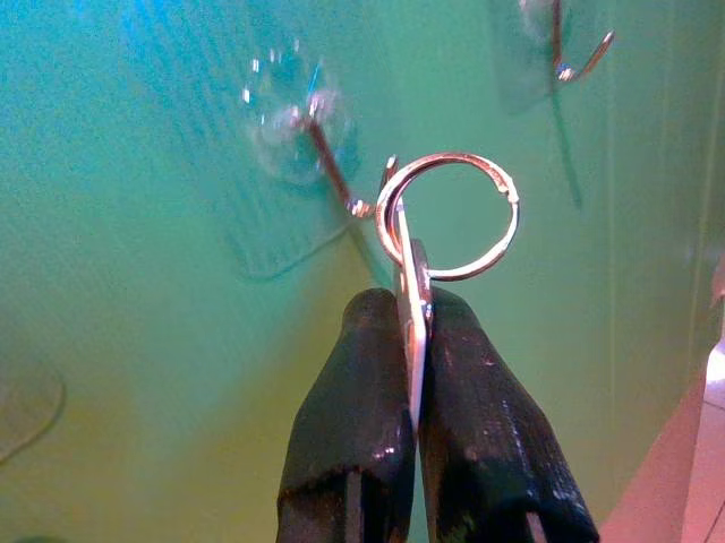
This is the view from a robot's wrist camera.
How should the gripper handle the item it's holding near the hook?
Keep a firm grip on the flat piece and move slowly so the ring doesn't snag or pull on the hook.
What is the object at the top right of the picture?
A metal hook on a clear mount
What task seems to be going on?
Hanging a key ring on a hook, or taking it off
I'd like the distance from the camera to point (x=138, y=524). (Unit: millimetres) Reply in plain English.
Point (x=138, y=524) sits about 110mm away.
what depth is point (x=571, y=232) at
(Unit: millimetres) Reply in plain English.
Somewhere near 211mm.
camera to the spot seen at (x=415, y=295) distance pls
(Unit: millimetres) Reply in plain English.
That's 78mm.
